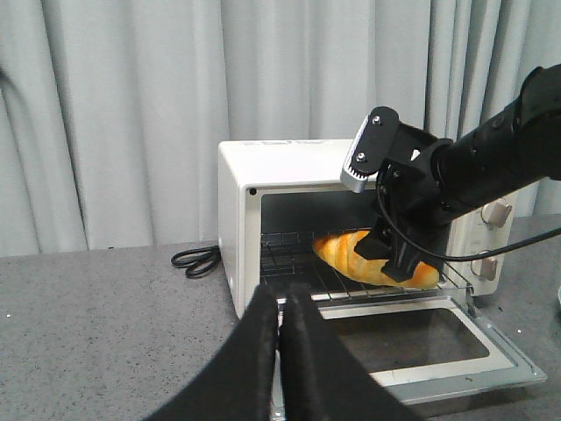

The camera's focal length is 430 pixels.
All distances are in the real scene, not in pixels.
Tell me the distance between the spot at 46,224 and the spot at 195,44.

Around 377 mm.

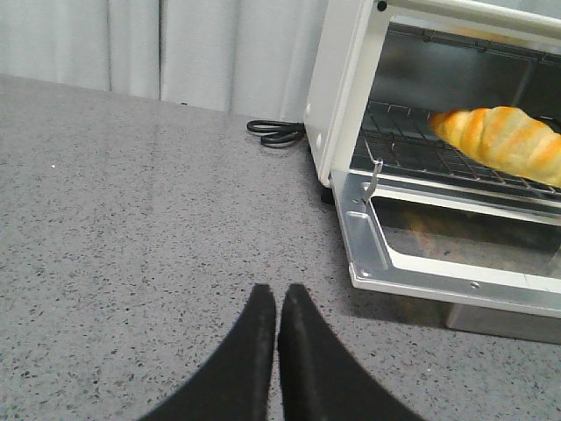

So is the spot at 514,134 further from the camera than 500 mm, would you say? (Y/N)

N.

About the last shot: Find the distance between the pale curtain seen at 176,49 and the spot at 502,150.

Around 455 mm.

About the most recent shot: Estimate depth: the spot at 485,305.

Around 279 mm.

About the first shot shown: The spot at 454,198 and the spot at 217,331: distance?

Around 336 mm.

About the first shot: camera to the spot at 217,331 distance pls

Around 535 mm.

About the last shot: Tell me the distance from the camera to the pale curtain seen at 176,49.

Around 622 mm.

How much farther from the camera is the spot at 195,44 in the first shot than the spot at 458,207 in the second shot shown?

276 mm.

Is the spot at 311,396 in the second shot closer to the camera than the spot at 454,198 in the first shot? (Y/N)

Y.

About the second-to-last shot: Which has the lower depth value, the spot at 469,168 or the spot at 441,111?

The spot at 469,168.

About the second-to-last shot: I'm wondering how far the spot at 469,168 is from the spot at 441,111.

Around 547 mm.

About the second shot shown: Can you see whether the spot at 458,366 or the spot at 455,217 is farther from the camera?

The spot at 455,217.

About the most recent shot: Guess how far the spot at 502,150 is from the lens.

Around 371 mm.

